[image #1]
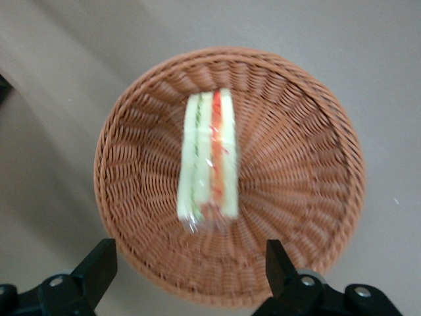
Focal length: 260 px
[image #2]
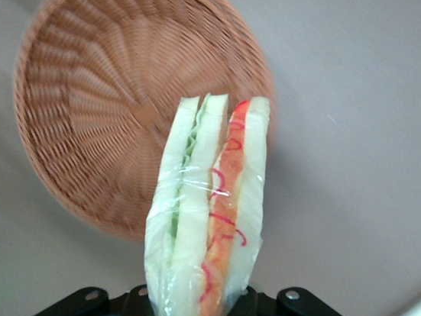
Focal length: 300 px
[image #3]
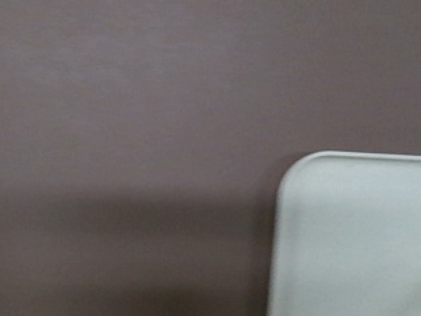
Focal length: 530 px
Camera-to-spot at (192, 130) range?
It's about 15.0 inches away.
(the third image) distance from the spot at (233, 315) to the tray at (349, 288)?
The distance is about 3.6 inches.
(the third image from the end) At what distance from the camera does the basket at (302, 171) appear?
12.0 inches, roughly.
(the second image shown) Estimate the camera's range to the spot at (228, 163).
Estimated at 5.0 inches.
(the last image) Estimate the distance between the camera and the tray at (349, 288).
Its depth is about 15.7 inches.
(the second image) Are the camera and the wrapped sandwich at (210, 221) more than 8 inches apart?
no
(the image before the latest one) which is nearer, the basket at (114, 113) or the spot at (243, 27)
The spot at (243, 27) is closer to the camera.
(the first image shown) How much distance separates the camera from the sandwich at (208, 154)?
Estimated at 9.2 inches.
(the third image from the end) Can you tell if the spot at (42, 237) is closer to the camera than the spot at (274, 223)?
no
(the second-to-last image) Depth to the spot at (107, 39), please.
The spot at (107, 39) sits about 14.0 inches away.
